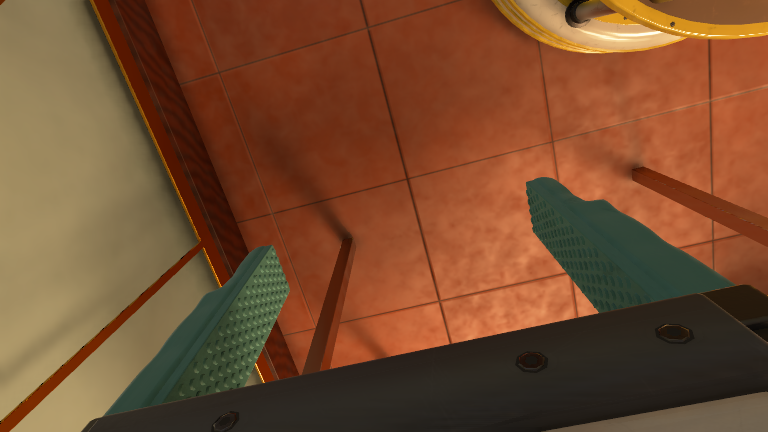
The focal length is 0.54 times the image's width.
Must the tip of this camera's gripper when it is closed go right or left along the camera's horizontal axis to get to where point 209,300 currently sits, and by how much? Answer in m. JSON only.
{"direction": "left", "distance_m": 0.068}

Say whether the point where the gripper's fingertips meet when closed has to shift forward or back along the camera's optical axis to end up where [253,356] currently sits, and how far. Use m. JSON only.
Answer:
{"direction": "back", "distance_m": 0.038}

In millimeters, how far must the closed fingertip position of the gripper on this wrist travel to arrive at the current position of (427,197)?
899

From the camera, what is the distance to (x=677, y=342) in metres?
0.060

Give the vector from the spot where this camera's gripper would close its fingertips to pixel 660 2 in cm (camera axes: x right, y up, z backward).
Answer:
(32.7, 26.8, -32.8)

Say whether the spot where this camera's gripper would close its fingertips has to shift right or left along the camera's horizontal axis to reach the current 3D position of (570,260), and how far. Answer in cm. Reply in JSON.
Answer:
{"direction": "right", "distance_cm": 5.3}

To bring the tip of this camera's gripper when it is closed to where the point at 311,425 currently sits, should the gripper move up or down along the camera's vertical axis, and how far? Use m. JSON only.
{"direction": "down", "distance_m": 0.022}

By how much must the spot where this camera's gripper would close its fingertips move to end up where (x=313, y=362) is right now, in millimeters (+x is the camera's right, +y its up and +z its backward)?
(-116, -216, -469)

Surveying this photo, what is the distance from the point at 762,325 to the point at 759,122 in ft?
4.104

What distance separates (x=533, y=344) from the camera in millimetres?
68

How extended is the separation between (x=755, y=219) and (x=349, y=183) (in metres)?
0.794

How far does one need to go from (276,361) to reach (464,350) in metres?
1.175

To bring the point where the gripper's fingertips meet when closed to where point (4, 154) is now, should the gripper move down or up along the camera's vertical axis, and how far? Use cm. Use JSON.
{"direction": "up", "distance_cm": 9.7}

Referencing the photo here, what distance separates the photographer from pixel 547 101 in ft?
3.249

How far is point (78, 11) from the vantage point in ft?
2.670

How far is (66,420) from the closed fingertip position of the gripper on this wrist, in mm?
668

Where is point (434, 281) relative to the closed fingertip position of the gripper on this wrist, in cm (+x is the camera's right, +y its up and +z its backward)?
(13.0, -16.9, -97.2)

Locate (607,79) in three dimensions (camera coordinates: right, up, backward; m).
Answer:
(0.511, 0.312, -0.970)

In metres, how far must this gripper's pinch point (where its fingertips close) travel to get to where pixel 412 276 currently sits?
0.983

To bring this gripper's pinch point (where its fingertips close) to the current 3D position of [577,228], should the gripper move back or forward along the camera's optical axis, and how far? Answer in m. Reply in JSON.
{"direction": "back", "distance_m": 0.061}
